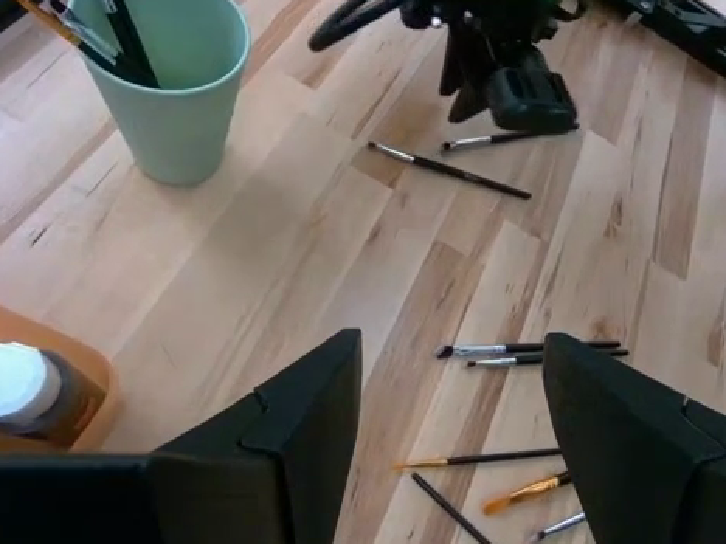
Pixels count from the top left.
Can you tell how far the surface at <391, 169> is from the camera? 38.8 cm
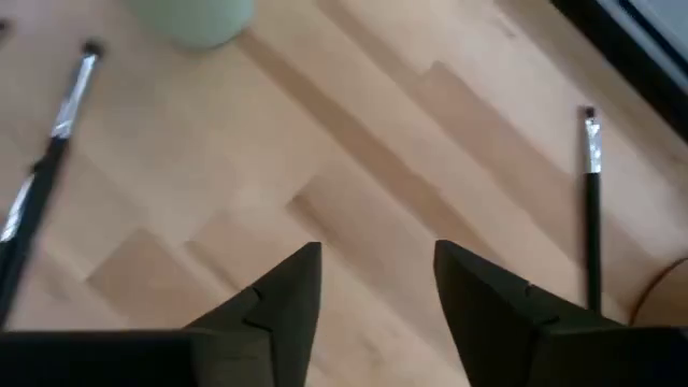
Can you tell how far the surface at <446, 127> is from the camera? 18.6 cm
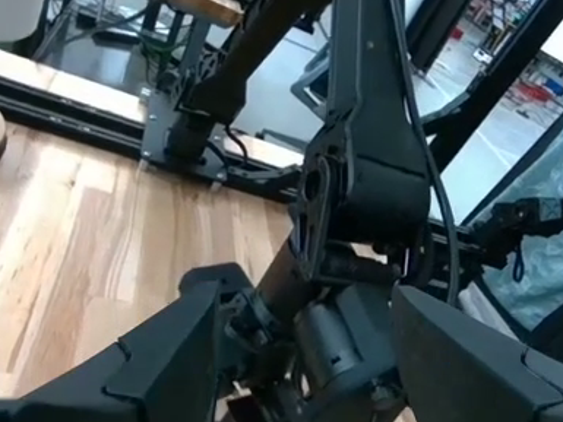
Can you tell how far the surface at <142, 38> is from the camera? 270.9 cm
